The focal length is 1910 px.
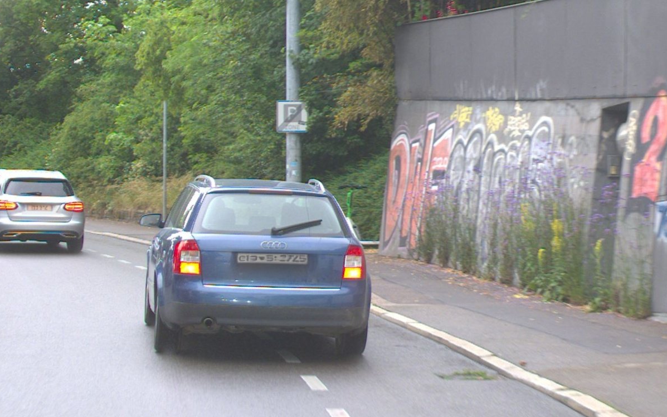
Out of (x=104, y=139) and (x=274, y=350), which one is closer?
(x=274, y=350)

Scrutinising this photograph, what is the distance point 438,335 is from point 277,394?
193 inches

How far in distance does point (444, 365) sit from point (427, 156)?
14680 millimetres

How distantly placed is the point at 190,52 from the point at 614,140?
24526 millimetres

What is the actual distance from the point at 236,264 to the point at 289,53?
25211 mm

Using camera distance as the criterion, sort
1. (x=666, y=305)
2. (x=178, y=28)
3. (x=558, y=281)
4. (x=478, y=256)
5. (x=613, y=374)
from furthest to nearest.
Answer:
1. (x=178, y=28)
2. (x=478, y=256)
3. (x=558, y=281)
4. (x=666, y=305)
5. (x=613, y=374)

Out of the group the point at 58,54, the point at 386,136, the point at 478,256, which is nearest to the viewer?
the point at 478,256

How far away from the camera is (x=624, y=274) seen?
19409 millimetres

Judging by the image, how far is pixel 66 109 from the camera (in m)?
65.5

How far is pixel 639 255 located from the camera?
61.4ft

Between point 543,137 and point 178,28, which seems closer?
point 543,137

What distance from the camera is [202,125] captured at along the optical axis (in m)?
45.9

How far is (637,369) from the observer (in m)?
14.4

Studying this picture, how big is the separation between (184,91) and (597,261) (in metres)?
29.4

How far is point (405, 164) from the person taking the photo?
1384 inches

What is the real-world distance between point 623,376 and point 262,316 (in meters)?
2.71

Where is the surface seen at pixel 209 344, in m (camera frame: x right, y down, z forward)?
(-0.94, 1.02, 14.54)

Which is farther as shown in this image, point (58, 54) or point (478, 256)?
point (58, 54)

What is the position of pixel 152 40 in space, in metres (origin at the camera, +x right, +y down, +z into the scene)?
(-5.12, -4.71, 54.23)

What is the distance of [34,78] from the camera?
67712 millimetres

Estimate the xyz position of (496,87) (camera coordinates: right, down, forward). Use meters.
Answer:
(2.26, -1.67, 26.40)

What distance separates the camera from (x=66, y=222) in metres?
33.4

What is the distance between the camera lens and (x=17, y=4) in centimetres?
6213
